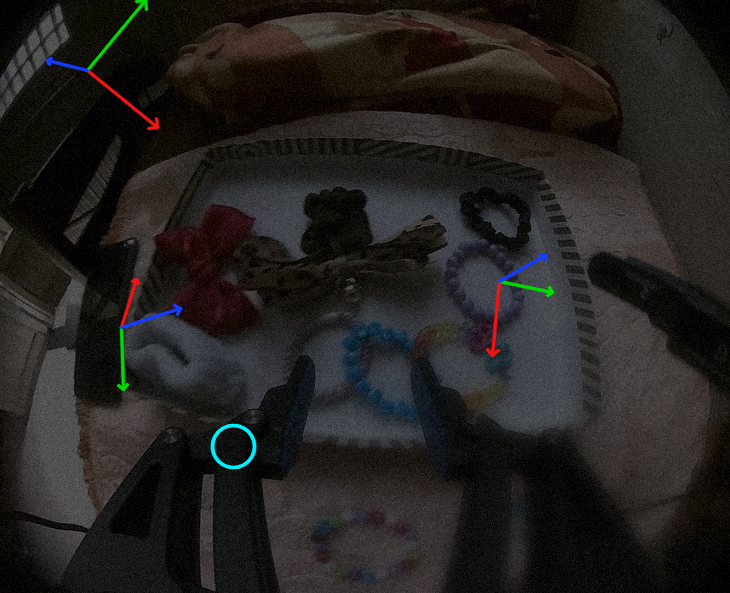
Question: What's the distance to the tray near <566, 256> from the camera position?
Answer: 18.6 centimeters from the camera.

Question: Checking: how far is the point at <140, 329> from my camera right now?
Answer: Roughly 13.9 centimeters.

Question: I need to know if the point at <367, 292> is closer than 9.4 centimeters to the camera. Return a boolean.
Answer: False

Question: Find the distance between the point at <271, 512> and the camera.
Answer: 13.8 centimeters or so.

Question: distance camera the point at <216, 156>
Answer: 22.0 centimeters.

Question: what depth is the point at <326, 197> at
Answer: Depth: 20.7 centimeters.

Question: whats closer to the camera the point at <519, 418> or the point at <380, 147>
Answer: The point at <519, 418> is closer to the camera.

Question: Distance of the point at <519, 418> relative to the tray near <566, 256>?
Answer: It's about 13.5 centimeters.

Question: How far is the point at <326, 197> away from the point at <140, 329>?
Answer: I get 16.5 centimeters.

